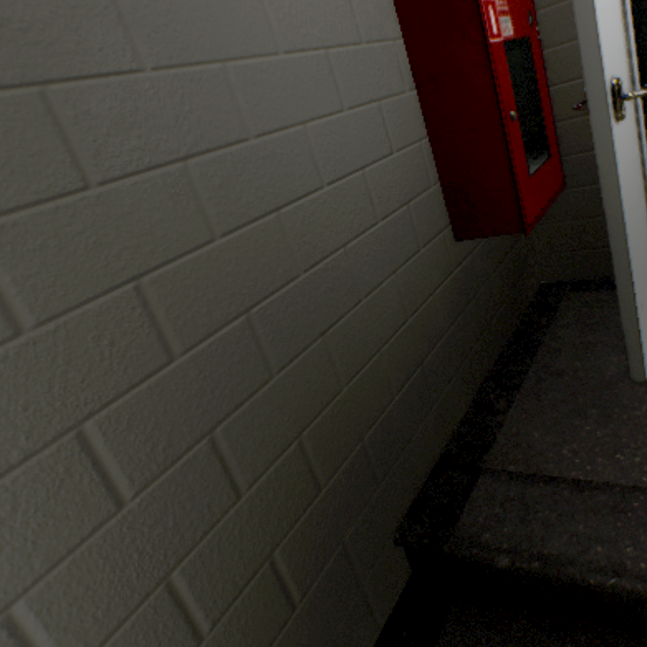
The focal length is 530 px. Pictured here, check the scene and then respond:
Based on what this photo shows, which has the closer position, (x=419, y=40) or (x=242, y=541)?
(x=242, y=541)

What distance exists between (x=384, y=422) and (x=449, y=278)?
2.17 feet

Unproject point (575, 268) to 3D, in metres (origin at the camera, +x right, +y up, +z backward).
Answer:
(1.36, 0.29, -2.69)

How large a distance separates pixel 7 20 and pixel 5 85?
10cm

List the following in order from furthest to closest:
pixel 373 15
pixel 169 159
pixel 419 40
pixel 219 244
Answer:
pixel 419 40, pixel 373 15, pixel 219 244, pixel 169 159

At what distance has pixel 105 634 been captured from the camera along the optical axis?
93 centimetres

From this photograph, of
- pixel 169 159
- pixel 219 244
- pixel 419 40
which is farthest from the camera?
pixel 419 40

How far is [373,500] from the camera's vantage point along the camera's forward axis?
4.98 feet

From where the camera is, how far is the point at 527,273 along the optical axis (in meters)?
2.65

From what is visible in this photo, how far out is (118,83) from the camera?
97cm

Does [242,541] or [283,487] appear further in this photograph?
[283,487]

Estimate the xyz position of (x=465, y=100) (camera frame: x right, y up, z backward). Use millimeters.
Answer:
(490, 760, -1721)

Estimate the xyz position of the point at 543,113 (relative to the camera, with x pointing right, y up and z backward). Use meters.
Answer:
(0.91, 0.87, -2.04)

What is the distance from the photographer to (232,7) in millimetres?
1175

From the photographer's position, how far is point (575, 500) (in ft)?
4.73

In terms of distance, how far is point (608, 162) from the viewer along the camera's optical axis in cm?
150

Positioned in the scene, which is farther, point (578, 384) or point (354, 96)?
point (578, 384)

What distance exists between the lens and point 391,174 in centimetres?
166

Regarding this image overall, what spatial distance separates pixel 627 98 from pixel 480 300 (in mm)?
962

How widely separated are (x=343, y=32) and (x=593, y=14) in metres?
0.70

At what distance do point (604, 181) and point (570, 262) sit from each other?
4.08ft

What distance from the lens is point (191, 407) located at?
3.50 ft

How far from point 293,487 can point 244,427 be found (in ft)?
0.72
